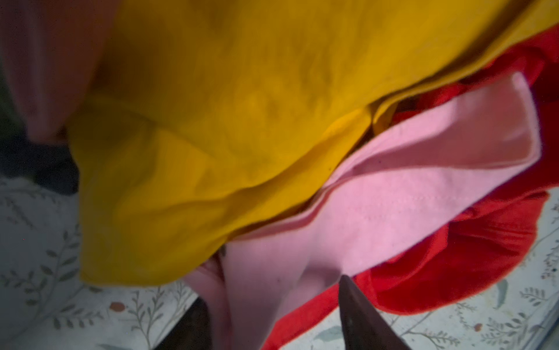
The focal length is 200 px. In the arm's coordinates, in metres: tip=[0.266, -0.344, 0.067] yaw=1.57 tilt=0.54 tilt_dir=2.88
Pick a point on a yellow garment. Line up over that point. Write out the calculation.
Yellow garment: pixel (224, 113)
Going straight down, the gripper lands at: (278, 288)
Error right in the image ≈ -0.022 m
Error up in the image ≈ 0.066 m
Image right, in the arm's axes = (cos(yaw), sin(yaw)) = (cos(1.57), sin(1.57)) = (0.001, 1.000)
Image up, in the arm's axes = (-sin(yaw), cos(yaw)) = (-1.000, 0.001)
Move = error right × image right + error up × image up = -0.022 × (0.001, 1.000) + 0.066 × (-1.000, 0.001) = (-0.066, -0.022) m
Target = tip + move = (0.266, -0.344) + (-0.066, -0.022) = (0.200, -0.366) m
Length of the move = √((-0.066)² + (-0.022)²) = 0.070 m
Lined up before the move (within 0.02 m)? 0.070 ≥ 0.02, so no
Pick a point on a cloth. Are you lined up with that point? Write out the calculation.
Cloth: pixel (424, 170)
Going straight down, the gripper lands at: (278, 288)
Error right in the image ≈ 0.058 m
Error up in the image ≈ 0.052 m
Image right, in the arm's axes = (cos(yaw), sin(yaw)) = (cos(1.57), sin(1.57)) = (0.001, 1.000)
Image up, in the arm's axes = (-sin(yaw), cos(yaw)) = (-1.000, 0.001)
Move = error right × image right + error up × image up = 0.058 × (0.001, 1.000) + 0.052 × (-1.000, 0.001) = (-0.052, 0.058) m
Target = tip + move = (0.266, -0.344) + (-0.052, 0.058) = (0.214, -0.286) m
Length of the move = √((-0.052)² + 0.058²) = 0.078 m
Lined up (within 0.02 m)? 0.078 ≥ 0.02, so no
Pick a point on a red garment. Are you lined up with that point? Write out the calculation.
Red garment: pixel (437, 274)
Going straight down, the gripper lands at: (278, 288)
Error right in the image ≈ 0.117 m
Error up in the image ≈ -0.011 m, ignoring height (the point only appears above the landing spot because of the viewpoint)
Image right, in the arm's axes = (cos(yaw), sin(yaw)) = (cos(1.57), sin(1.57)) = (0.001, 1.000)
Image up, in the arm's axes = (-sin(yaw), cos(yaw)) = (-1.000, 0.001)
Move = error right × image right + error up × image up = 0.117 × (0.001, 1.000) + (-0.011) × (-1.000, 0.001) = (0.011, 0.117) m
Target = tip + move = (0.266, -0.344) + (0.011, 0.117) = (0.277, -0.227) m
Length of the move = √(0.011² + 0.117²) = 0.118 m
Lined up (within 0.02 m)? 0.118 ≥ 0.02, so no
